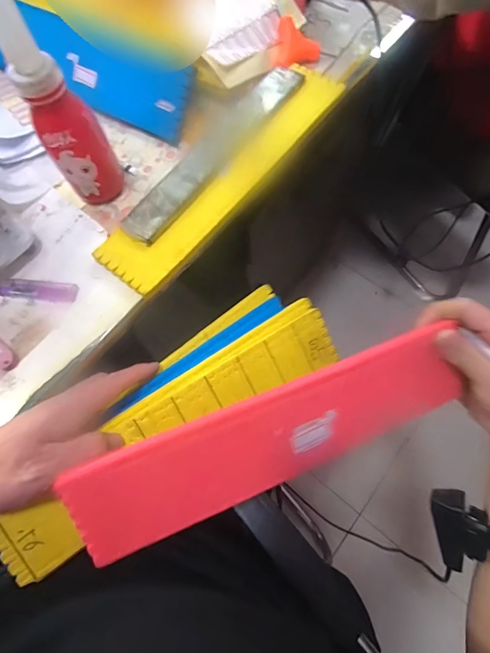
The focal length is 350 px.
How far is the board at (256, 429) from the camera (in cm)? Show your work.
Edge pixels: (64, 506), (454, 327)
Actual size ≈ 34.2 cm
Size in pixels = √((454 - 64)² + (506 - 327)²) = 429 px
Depth = focal length · actual size / size in pixels = 350 · 34.2 / 429 = 27.9 cm
